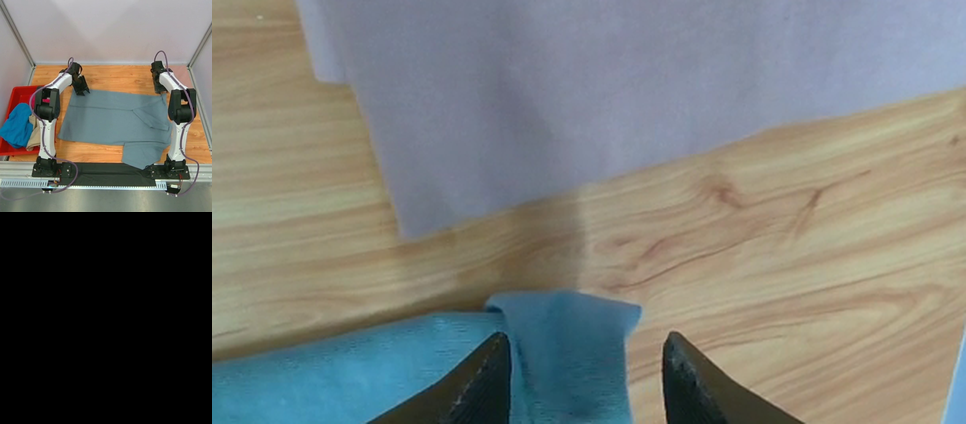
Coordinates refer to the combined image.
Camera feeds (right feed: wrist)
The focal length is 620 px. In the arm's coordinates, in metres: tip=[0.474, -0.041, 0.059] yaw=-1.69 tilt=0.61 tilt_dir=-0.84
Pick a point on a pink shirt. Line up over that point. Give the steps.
Pink shirt: at (646, 30)
Going straight down, the gripper lands at: (540, 296)
Offset right in the picture ≈ 0.021 m
Offset up in the picture ≈ 0.071 m
Picture right, in the arm's axes = (cos(yaw), sin(yaw)) = (cos(-1.69), sin(-1.69)) = (-0.119, -0.993)
Picture up, in the arm's axes = (-sin(yaw), cos(yaw)) = (0.993, -0.119)
Move = offset right * picture right + offset up * picture up = 0.021 * (-0.119, -0.993) + 0.071 * (0.993, -0.119) = (0.068, -0.029) m
Goal = tip + move = (0.474, -0.041) + (0.068, -0.029) = (0.542, -0.070) m
Length of the move = sqrt(0.068^2 + (-0.029)^2) = 0.074 m
Lined up before moving (within 0.02 m)? 0.074 >= 0.02, so no
